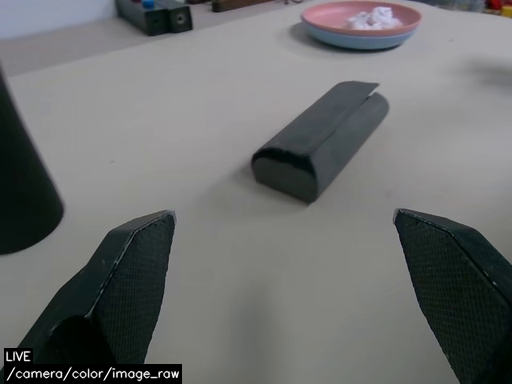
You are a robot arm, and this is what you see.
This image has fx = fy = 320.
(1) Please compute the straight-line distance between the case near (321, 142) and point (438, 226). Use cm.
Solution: Roughly 16.2 cm.
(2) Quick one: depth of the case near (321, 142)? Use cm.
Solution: Roughly 23.3 cm.
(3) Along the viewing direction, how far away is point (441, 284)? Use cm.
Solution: Roughly 7.5 cm.
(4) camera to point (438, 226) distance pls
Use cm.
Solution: Roughly 7.7 cm.
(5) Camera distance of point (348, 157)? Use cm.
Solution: Roughly 26.3 cm.
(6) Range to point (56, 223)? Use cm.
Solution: Roughly 22.6 cm.
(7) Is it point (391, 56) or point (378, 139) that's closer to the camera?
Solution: Point (378, 139).
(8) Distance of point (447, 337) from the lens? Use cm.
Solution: Roughly 7.4 cm.
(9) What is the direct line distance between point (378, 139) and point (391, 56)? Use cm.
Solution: Roughly 24.0 cm.
